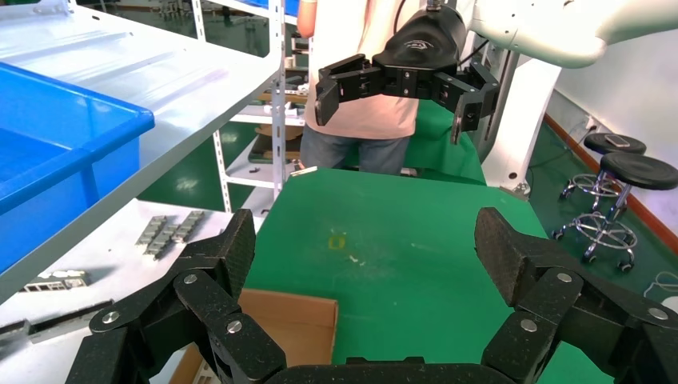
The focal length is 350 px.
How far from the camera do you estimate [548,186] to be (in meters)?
2.463

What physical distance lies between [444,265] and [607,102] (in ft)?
9.295

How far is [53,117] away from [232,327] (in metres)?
0.408

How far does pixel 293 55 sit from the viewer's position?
7.560 ft

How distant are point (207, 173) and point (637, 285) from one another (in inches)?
100.63

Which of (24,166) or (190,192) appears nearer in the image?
(24,166)

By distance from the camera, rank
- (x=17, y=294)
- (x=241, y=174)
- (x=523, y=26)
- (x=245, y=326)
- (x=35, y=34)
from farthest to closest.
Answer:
(x=241, y=174), (x=17, y=294), (x=35, y=34), (x=523, y=26), (x=245, y=326)

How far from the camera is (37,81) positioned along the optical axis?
0.346 metres

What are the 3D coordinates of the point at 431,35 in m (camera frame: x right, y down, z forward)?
(0.087, -0.153, 0.329)

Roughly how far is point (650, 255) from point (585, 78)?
1681 millimetres

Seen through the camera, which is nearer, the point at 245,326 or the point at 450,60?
the point at 245,326

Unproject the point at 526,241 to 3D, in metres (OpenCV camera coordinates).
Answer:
(0.070, 0.017, 0.129)

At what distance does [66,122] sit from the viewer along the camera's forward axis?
0.364 m

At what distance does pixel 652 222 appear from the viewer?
210.8 centimetres

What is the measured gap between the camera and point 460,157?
1.312 meters

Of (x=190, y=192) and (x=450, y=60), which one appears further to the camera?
(x=190, y=192)

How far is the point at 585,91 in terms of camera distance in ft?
9.460

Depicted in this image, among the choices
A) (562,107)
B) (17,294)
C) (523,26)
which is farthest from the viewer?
(562,107)

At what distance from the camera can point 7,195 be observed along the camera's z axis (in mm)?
214

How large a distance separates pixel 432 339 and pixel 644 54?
9.569 ft

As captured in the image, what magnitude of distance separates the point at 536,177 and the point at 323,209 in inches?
92.14

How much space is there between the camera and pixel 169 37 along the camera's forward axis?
28.02 inches

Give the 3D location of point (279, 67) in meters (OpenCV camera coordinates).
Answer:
(-0.121, -0.257, 0.694)
